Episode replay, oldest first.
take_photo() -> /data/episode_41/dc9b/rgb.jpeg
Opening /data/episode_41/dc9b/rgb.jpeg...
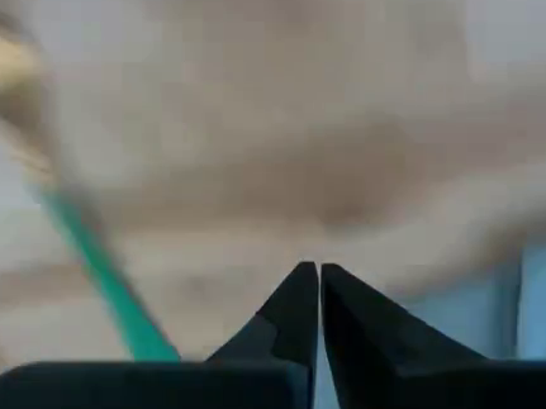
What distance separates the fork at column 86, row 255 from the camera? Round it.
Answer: 7 in
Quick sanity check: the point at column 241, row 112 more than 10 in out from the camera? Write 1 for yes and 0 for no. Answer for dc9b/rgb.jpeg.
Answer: 0
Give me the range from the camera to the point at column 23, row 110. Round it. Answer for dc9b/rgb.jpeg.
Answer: 6 in
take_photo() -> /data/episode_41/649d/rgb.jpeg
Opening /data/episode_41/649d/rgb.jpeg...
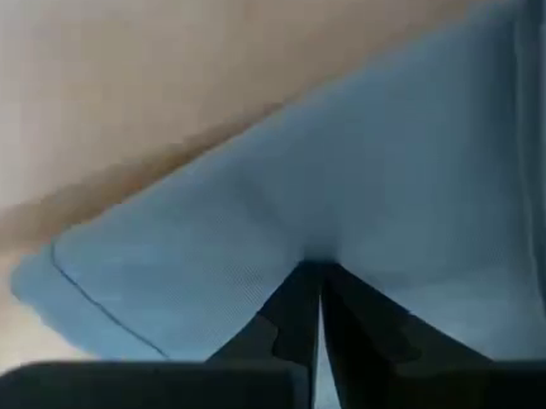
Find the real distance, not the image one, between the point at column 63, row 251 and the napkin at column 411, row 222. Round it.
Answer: 3 in
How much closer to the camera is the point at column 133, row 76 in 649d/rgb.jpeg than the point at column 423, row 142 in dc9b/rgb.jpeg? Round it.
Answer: 3 in
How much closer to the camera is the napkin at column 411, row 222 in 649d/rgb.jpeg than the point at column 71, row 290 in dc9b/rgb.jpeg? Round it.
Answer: 3 in
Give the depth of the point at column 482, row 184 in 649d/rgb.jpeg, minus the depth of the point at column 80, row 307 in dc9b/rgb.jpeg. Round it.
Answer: -4 in
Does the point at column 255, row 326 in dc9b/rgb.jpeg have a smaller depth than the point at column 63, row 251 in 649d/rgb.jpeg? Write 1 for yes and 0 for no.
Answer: 1
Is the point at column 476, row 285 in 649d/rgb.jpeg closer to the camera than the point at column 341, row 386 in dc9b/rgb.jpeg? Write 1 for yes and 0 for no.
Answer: 0
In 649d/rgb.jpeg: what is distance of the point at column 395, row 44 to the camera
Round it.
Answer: 3 in
